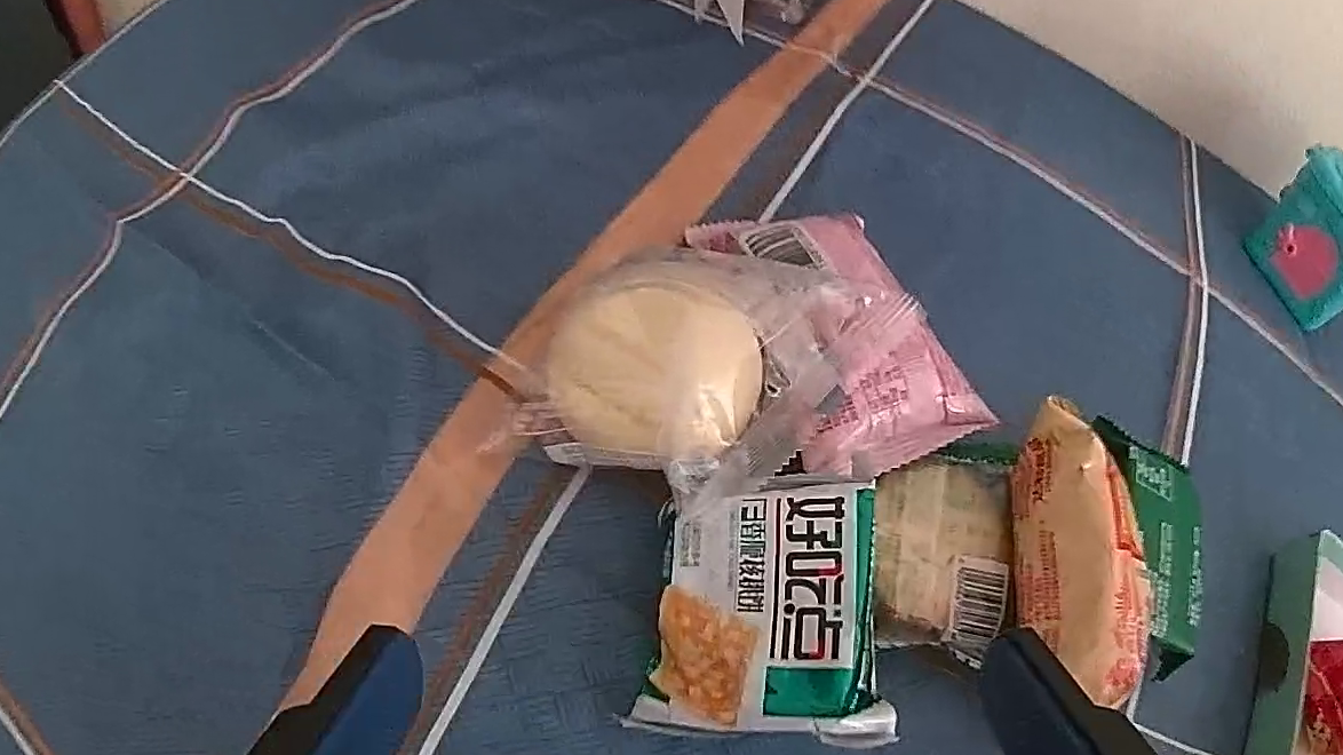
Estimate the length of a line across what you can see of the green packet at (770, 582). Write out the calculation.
Real span ≈ 6.1 cm
Edges: (760, 731), (778, 485)
Apparent span = √((778 − 760)² + (731 − 485)²) = 247 px
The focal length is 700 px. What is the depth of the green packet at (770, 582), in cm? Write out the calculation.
Depth = focal length × real span / apparent span = 700 × 6.1 / 247 = 17.3 cm
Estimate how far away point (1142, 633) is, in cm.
15.9
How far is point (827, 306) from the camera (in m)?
0.17
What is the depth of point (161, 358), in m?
0.20
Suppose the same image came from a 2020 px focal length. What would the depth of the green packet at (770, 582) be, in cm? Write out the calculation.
Depth = focal length × real span / apparent span = 2020 × 6.1 / 247 = 49.9 cm
